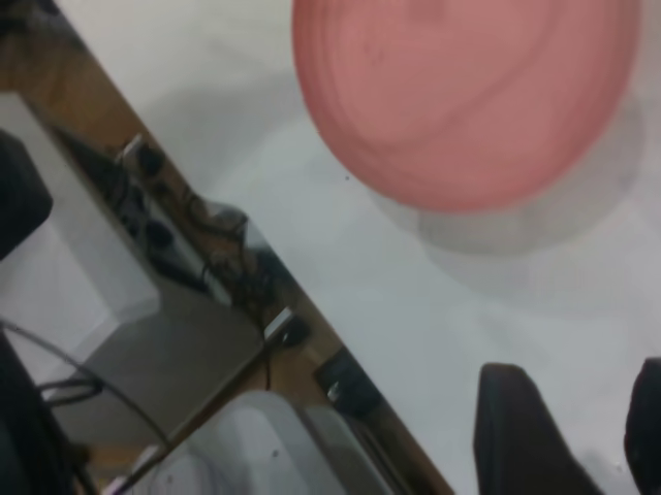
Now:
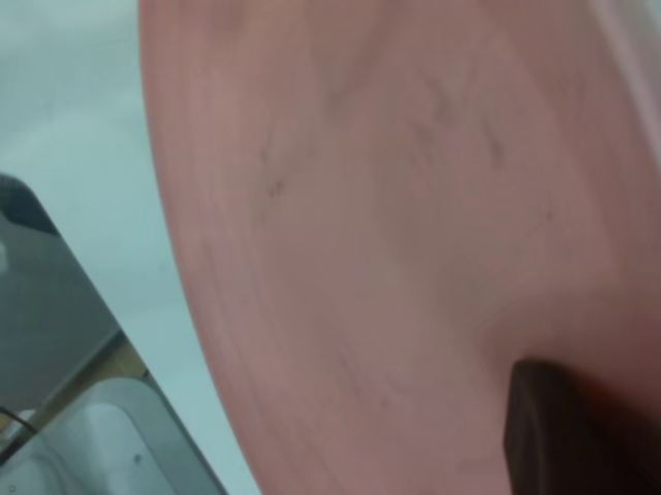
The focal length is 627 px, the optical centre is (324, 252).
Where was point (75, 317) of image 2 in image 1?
[202, 359]
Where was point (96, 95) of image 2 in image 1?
[291, 149]
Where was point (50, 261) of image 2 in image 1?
[189, 307]
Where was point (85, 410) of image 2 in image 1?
[231, 415]
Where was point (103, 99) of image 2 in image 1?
[296, 152]
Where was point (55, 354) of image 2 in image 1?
[183, 392]
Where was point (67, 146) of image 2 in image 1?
[271, 183]
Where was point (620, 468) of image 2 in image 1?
on the gripper
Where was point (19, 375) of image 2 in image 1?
[153, 409]
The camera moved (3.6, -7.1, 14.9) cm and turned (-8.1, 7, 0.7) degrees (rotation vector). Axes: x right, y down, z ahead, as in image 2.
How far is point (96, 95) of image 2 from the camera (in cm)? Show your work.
Same point in image 1: (291, 149)
Lens distortion: small
Without the rotation = (291, 149) rotated by (8.1, -7, -0.7) degrees = (209, 54)
Parallax in x = 209 - 96 = 113 px
Pixels from centre = 209 - 324 = -115 px
Depth = (focal length · move right - pixels from centre · move ahead) / parallax = (627 · 3.6 - (-115) · 14.9) / 113 = (2257.2 - (-1713.5)) / 113 = 3970.7 / 113 = 35.1 cm
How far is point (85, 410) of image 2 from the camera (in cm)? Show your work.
Same point in image 1: (231, 415)
Lens distortion: small
Without the rotation = (231, 415) rotated by (8.1, -7, -0.7) degrees = (156, 328)
Parallax in y = 328 - 410 = -82 px
Pixels from centre = 328 - 252 = 76 px
Depth = (focal length · move down - pixels from centre · move ahead) / parallax = (627 · (-7.1) - 76 · 14.9) / (-82) = (-4451.7 - 1132.4) / (-82) = -5584.1 / (-82) = 68.1 cm
